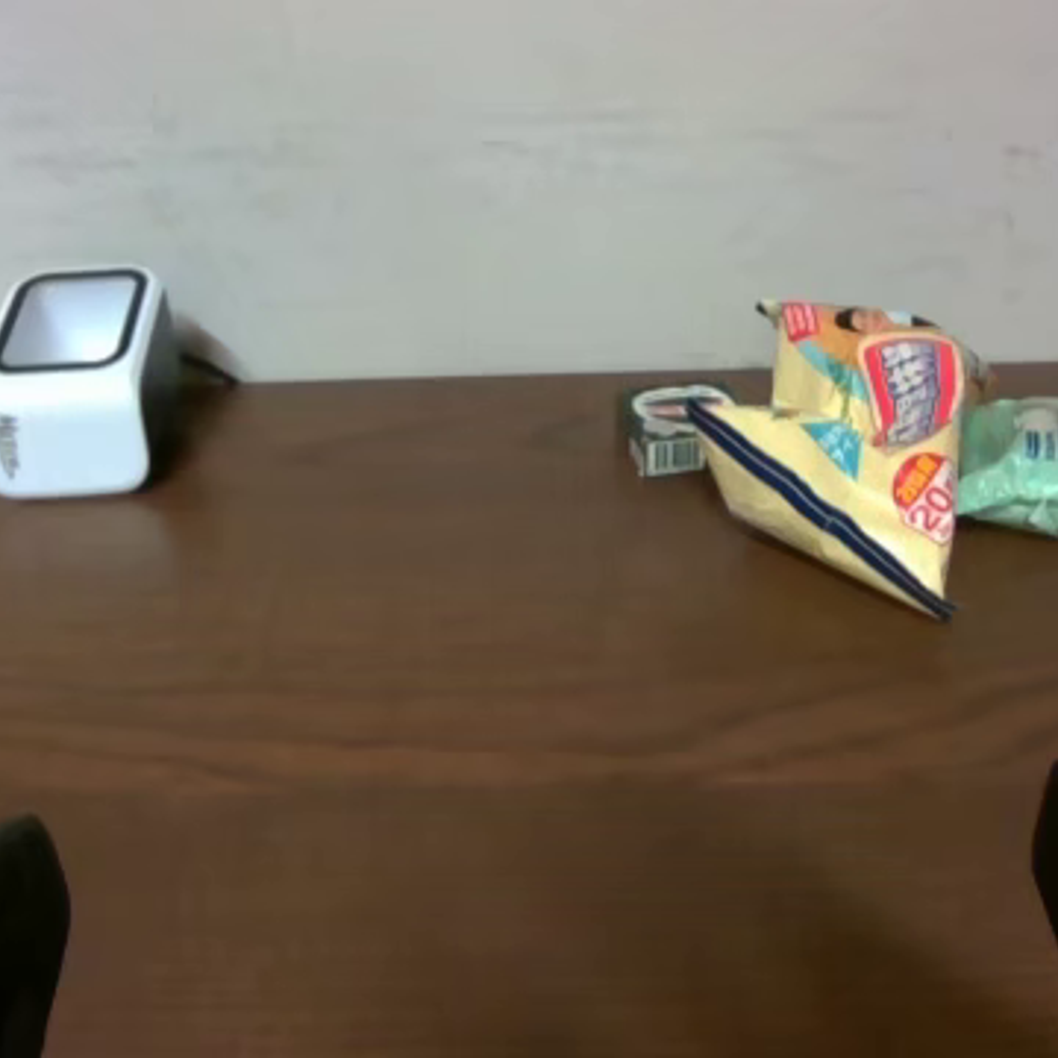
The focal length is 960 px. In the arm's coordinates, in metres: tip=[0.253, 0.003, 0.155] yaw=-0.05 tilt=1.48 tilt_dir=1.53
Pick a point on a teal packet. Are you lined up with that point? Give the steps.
Teal packet: pixel (1041, 486)
Spot straight below the gripper: below the image
Gap right in the image ≈ 0.225 m
Gap up in the image ≈ 0.312 m
Image right, in the arm's axes = (cos(yaw), sin(yaw)) = (cos(-0.05), sin(-0.05)) = (0.999, -0.050)
Image up, in the arm's axes = (-sin(yaw), cos(yaw)) = (0.050, 0.999)
Move = gap right * image right + gap up * image up = 0.225 * (0.999, -0.050) + 0.312 * (0.050, 0.999) = (0.240, 0.300) m
Target = tip + move = (0.253, 0.003) + (0.240, 0.300) = (0.493, 0.303) m
Distance to move = sqrt(0.240^2 + 0.300^2) = 0.384 m
Lined up (within 0.02 m)? 0.384 >= 0.02, so no
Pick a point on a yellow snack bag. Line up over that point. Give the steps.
Yellow snack bag: pixel (833, 459)
Spot straight below the gripper: below the image
Gap right in the image ≈ 0.125 m
Gap up in the image ≈ 0.297 m
Image right, in the arm's axes = (cos(yaw), sin(yaw)) = (cos(-0.05), sin(-0.05)) = (0.999, -0.050)
Image up, in the arm's axes = (-sin(yaw), cos(yaw)) = (0.050, 0.999)
Move = gap right * image right + gap up * image up = 0.125 * (0.999, -0.050) + 0.297 * (0.050, 0.999) = (0.140, 0.290) m
Target = tip + move = (0.253, 0.003) + (0.140, 0.290) = (0.393, 0.293) m
Distance to move = sqrt(0.140^2 + 0.290^2) = 0.322 m
Lined up to begin with (within 0.02 m)? 0.322 >= 0.02, so no
